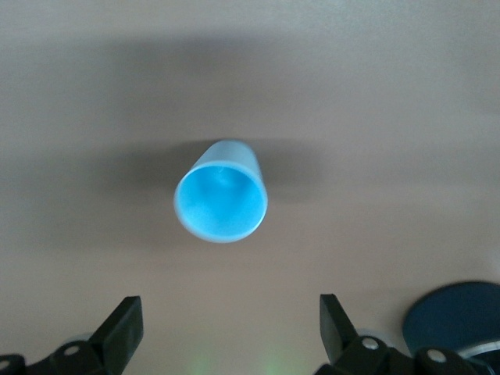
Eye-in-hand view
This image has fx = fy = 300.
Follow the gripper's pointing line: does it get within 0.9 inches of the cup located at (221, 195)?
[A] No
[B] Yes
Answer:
[A]
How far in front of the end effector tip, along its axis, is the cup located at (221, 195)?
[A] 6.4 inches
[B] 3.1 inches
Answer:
[A]
